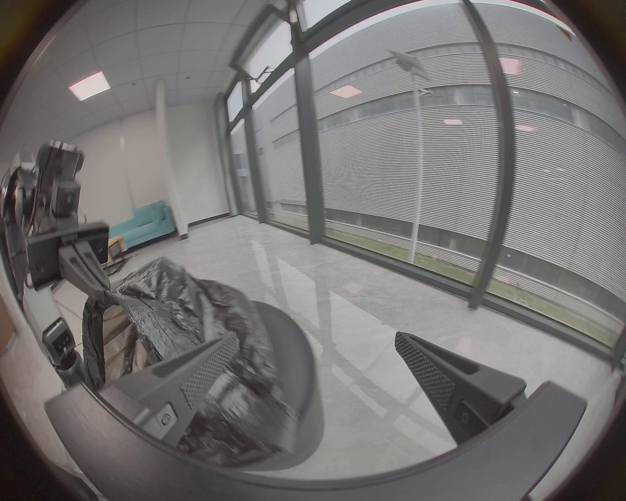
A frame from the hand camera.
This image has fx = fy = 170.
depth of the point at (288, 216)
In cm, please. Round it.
226 centimeters
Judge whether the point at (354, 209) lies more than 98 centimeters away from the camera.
Yes
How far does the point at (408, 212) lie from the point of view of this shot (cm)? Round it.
104 centimeters
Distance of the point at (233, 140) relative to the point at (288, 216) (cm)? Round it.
226 centimeters
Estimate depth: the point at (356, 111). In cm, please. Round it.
102 centimeters
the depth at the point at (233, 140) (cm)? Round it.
286 centimeters
